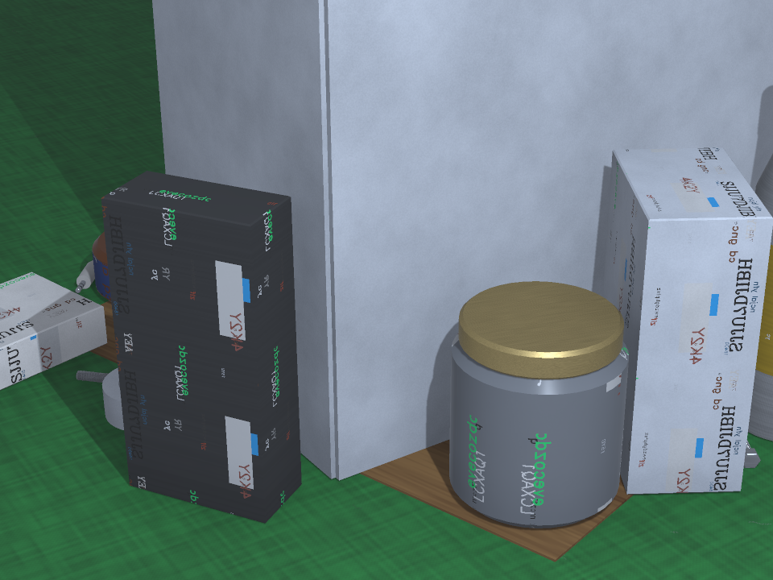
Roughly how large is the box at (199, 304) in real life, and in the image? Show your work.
Physical span ≈ 17.1 cm
Edge pixels: (195, 179), (207, 507)
Apparent span = √((207 - 195)² + (507 - 179)²) = 328 px
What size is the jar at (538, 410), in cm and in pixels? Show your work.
Physical span ≈ 12.6 cm
Edge pixels: (536, 528), (541, 281)
Apparent span = √((541 - 536)² + (528 - 281)²) = 247 px
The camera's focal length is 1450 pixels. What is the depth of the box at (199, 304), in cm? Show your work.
Distance = focal length × physical span / apparent span = 1450 × 17.1 / 328 = 75.6 cm
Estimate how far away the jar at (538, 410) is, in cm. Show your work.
Distance = focal length × physical span / apparent span = 1450 × 12.6 / 247 = 74.0 cm
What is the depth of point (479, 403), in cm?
70.6
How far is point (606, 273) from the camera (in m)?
0.798
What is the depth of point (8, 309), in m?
0.893
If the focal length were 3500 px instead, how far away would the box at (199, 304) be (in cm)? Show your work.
Distance = focal length × physical span / apparent span = 3500 × 17.1 / 328 = 182.5 cm
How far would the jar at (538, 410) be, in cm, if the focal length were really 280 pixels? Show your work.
Distance = focal length × physical span / apparent span = 280 × 12.6 / 247 = 14.3 cm
